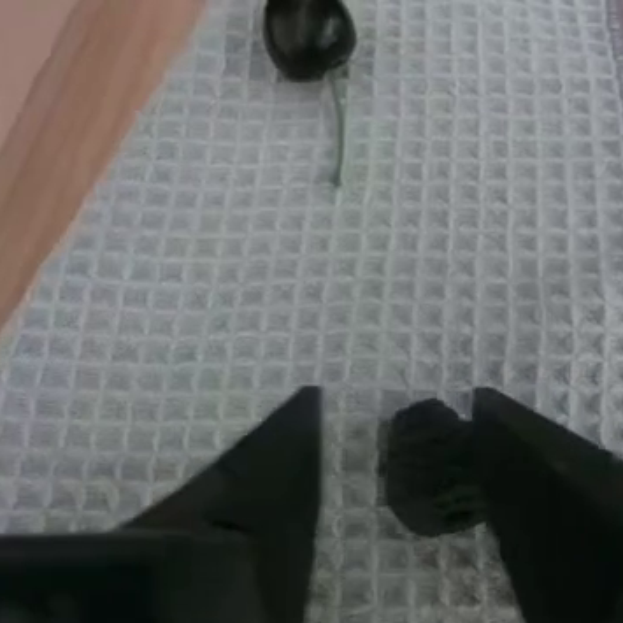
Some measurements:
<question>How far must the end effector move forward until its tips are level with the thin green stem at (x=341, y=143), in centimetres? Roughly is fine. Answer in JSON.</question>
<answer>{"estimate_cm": 6}</answer>
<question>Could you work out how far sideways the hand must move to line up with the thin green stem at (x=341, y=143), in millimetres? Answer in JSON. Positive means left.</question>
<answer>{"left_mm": 15}</answer>
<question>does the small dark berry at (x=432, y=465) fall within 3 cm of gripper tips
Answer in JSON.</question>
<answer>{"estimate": true}</answer>
